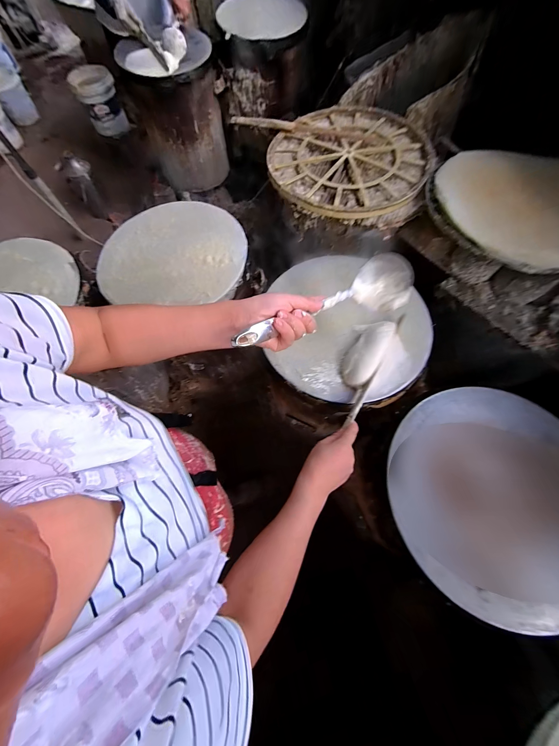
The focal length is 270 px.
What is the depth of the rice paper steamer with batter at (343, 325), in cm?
58.1
